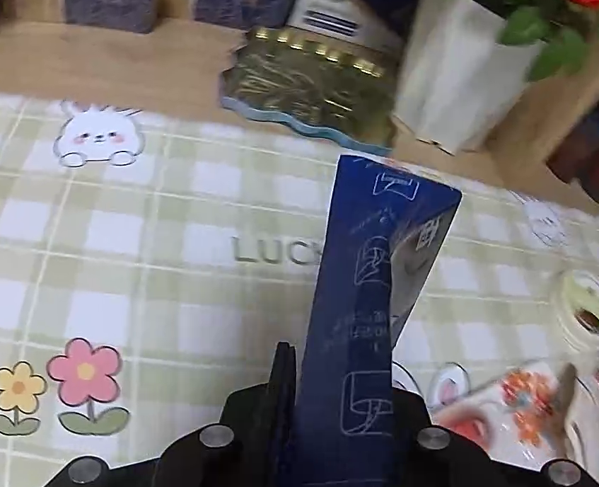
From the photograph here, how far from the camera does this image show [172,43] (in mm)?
481

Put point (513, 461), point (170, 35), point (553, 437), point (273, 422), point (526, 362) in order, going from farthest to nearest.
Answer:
1. point (170, 35)
2. point (526, 362)
3. point (553, 437)
4. point (513, 461)
5. point (273, 422)

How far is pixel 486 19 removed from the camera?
35.5 cm

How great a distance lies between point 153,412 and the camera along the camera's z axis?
0.683 feet

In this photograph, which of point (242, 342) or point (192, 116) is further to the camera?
point (192, 116)

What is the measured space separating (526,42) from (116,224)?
1.147 feet

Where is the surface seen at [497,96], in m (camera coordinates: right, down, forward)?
(0.218, -0.164, 0.429)

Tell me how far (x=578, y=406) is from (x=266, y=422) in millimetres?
281

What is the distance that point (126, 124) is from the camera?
1.074ft

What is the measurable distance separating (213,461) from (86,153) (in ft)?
0.943

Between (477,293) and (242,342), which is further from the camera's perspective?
(477,293)

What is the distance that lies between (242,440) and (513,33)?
1.193ft

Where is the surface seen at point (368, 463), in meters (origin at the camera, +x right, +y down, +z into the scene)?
(0.012, 0.041, 0.072)

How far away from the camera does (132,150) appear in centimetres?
31.3

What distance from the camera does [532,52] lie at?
14.20 inches

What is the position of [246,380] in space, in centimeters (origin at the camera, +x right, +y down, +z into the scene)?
(-3.0, 7.7, 23.7)

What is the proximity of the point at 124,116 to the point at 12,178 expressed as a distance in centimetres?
11.0

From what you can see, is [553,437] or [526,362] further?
[526,362]

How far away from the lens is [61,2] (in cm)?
42.3

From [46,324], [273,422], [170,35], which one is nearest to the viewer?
[273,422]

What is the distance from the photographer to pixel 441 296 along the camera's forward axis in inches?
12.73

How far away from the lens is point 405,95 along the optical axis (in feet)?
1.618

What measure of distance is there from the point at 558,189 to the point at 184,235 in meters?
0.559
